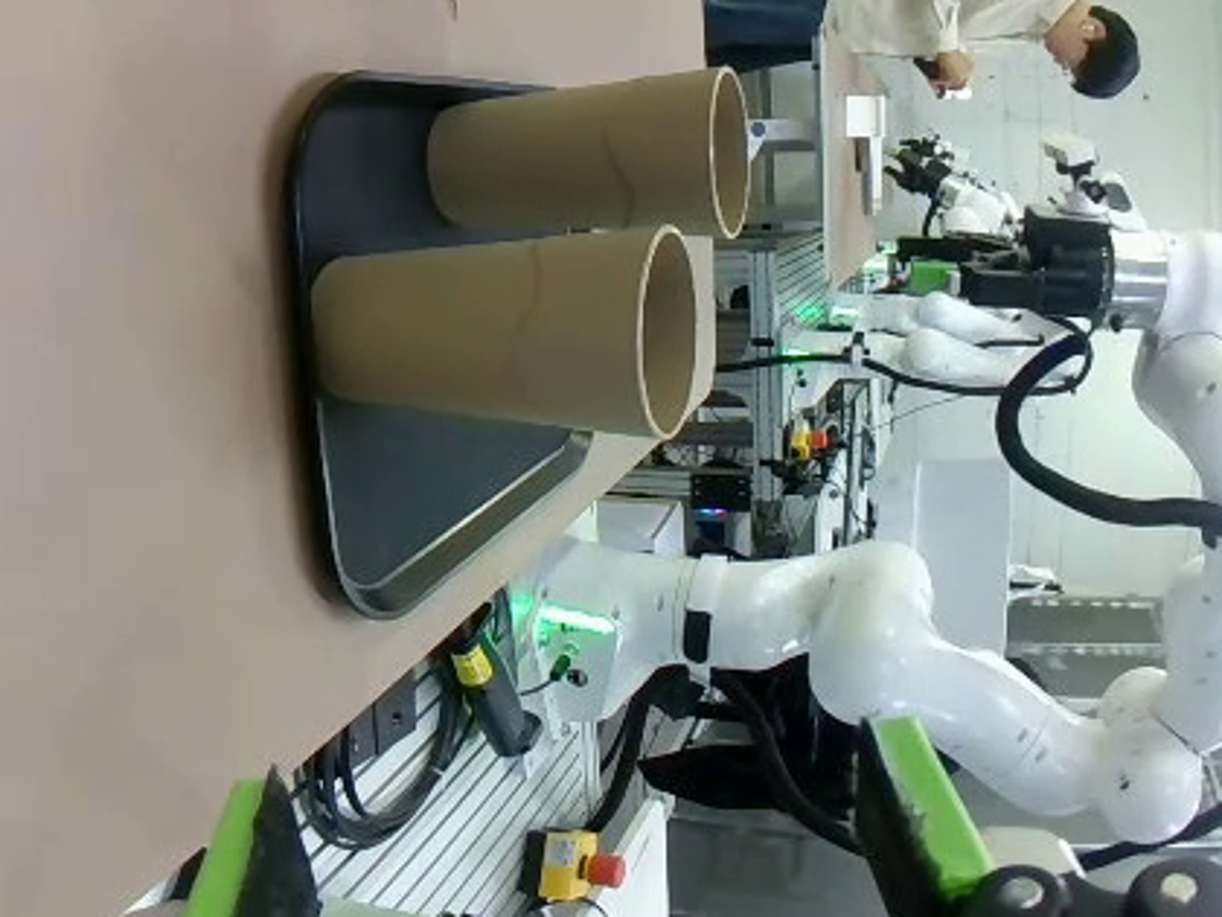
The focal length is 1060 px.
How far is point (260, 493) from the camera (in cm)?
42.2
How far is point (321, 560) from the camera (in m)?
0.466
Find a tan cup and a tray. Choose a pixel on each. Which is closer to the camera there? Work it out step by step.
Tan cup: at (644, 149), depth ≈ 48.2 cm
Tray: at (417, 487), depth ≈ 54.8 cm
Compare the depths: 48.2 < 54.8
Closer: tan cup
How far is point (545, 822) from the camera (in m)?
1.085
